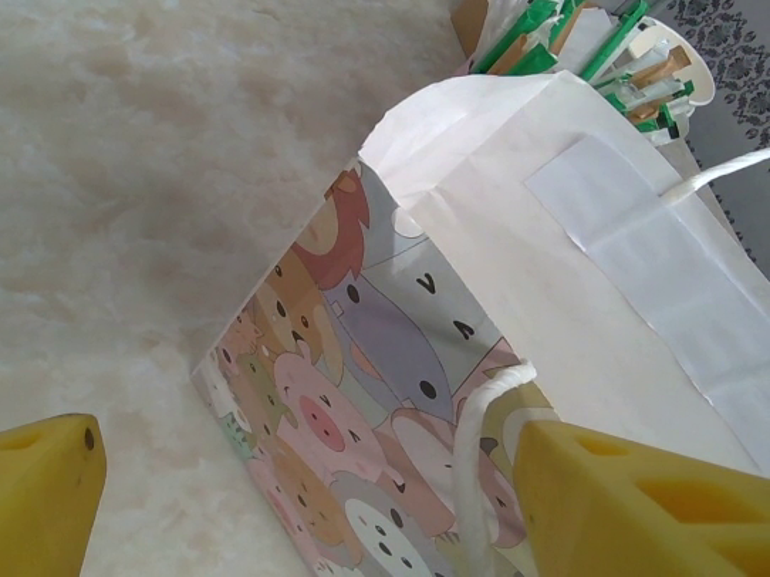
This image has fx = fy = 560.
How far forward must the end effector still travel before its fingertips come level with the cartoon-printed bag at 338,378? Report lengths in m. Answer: approximately 0.092 m
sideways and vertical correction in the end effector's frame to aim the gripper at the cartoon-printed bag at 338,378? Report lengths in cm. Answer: right: 1.0 cm, down: 6.3 cm
